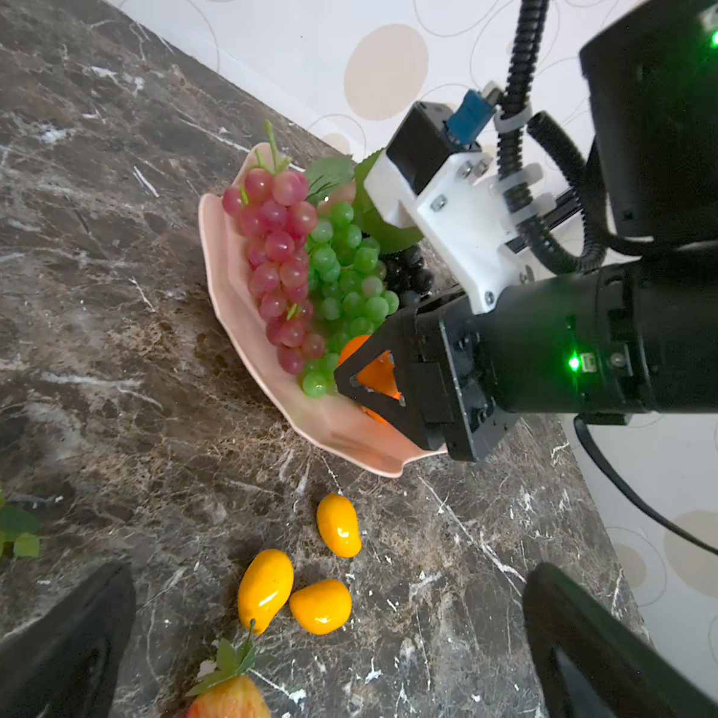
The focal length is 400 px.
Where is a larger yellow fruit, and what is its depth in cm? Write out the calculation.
Location: (266, 584)
Opposite edges: (243, 576), (284, 603)
Apparent size = sqrt((284 - 243)**2 + (603 - 576)**2) = 49 px
Physical size ~ 2.6 cm
Depth = focal length * physical size / apparent size = 400 * 2.6 / 49 = 21.2 cm
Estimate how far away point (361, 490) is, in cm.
31.0
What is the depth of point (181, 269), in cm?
28.9
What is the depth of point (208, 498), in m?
0.233
